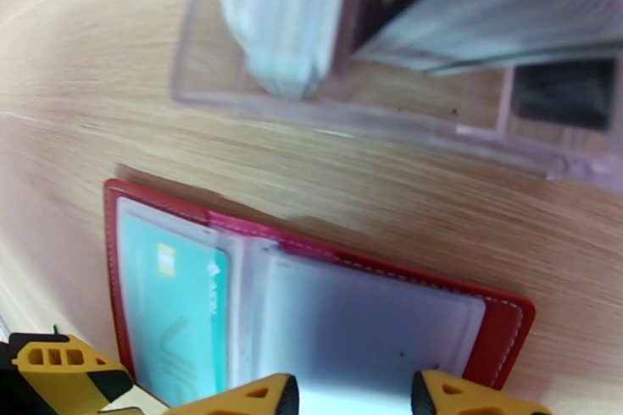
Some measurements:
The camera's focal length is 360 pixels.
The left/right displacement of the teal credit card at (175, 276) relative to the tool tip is 6.3 centimetres to the left.
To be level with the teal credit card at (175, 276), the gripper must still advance 3.1 centimetres.
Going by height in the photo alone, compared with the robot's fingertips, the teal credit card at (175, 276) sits higher.
